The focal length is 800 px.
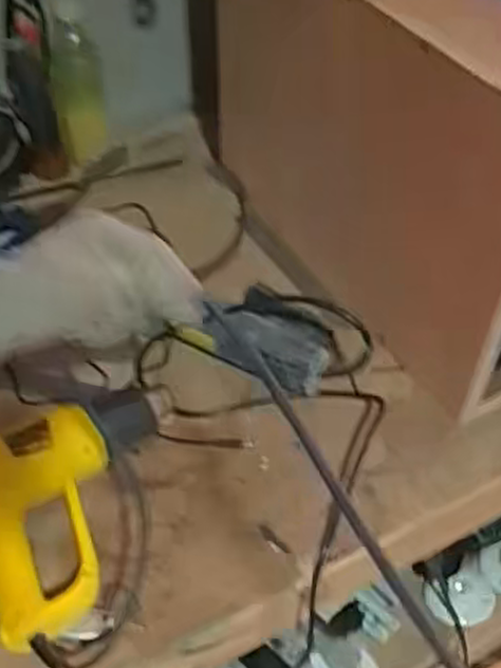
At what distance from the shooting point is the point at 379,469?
0.774 m

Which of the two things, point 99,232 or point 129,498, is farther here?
point 129,498

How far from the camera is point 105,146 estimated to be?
1.095 metres

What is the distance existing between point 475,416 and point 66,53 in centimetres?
64.9

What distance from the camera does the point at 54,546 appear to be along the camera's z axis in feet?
2.332

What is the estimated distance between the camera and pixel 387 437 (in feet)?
2.610

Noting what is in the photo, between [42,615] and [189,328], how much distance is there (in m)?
0.356

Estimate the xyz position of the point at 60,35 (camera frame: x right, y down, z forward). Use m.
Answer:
(-0.228, -0.348, 1.008)

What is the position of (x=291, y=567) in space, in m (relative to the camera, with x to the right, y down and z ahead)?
(0.037, 0.212, 0.707)

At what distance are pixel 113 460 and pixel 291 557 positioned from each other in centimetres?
20.0

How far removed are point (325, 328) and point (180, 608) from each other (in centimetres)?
34.8

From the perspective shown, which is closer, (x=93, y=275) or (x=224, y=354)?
(x=93, y=275)

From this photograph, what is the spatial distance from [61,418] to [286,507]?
225 millimetres

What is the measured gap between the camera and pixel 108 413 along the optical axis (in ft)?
2.675

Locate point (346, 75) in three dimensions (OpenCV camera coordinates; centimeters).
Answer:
(10.2, -27.5, 93.5)

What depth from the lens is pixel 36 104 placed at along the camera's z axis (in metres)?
1.029

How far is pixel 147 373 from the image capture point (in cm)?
85.9

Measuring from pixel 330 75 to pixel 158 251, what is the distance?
543 millimetres

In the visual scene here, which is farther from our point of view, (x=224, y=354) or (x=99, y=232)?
(x=224, y=354)

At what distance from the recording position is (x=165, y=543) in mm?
730

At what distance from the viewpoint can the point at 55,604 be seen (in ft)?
2.061

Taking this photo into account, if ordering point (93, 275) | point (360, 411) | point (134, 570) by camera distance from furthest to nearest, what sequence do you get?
1. point (360, 411)
2. point (134, 570)
3. point (93, 275)

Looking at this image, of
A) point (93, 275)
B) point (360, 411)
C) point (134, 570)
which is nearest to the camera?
point (93, 275)
